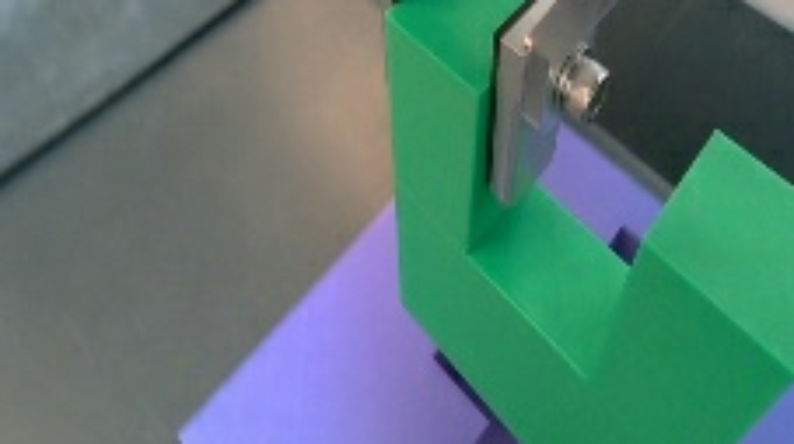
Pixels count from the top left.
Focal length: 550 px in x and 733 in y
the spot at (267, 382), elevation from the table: 5 cm
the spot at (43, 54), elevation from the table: 3 cm
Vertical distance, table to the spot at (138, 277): 0 cm
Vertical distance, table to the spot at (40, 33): 4 cm
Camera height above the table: 29 cm
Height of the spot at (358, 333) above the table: 5 cm
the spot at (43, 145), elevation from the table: 0 cm
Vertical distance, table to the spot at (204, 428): 5 cm
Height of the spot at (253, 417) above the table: 5 cm
